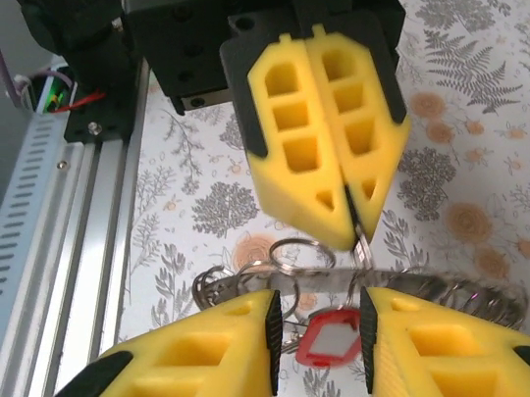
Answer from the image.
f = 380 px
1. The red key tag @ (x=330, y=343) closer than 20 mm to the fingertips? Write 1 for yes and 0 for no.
0
